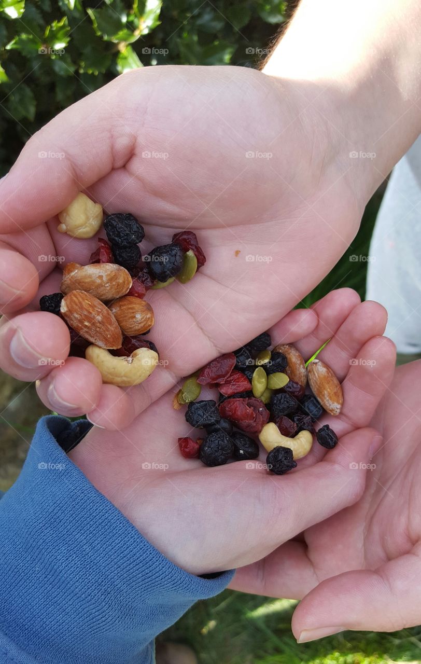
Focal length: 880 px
### Set the gripper width for the almond @ (97, 279): how wide is it?
approximately 1.1 cm

### How broad is the dried blueberry @ (123, 230)?
approximately 1.2 cm

### open gripper how much for the dark dried fruit @ (246, 414)?
approximately 1.2 cm

